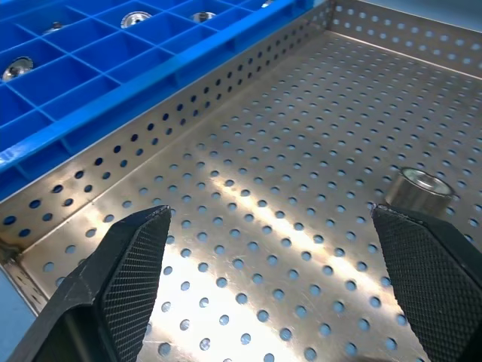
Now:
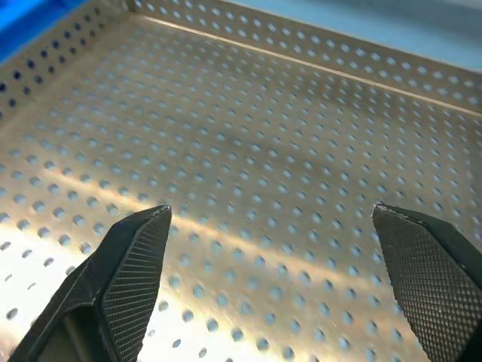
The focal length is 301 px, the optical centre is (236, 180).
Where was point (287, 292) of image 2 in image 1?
hidden
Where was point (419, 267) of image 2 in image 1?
on the gripper
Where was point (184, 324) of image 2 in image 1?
[356, 275]
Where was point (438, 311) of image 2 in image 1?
on the gripper
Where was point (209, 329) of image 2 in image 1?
[381, 287]
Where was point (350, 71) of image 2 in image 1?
out of view
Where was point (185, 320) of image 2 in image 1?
[357, 271]
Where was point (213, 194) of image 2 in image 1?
[387, 170]
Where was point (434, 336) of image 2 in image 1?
on the gripper
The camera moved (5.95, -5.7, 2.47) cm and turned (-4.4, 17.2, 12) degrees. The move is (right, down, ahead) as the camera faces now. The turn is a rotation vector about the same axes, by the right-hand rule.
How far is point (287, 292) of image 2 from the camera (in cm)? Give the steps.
Same point in image 1: hidden, so can't triangulate
Depth by eye ≈ 20.9 cm
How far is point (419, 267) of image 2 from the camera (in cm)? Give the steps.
Same point in image 1: it moves with the camera, so can't triangulate
Depth by eye ≈ 7.7 cm
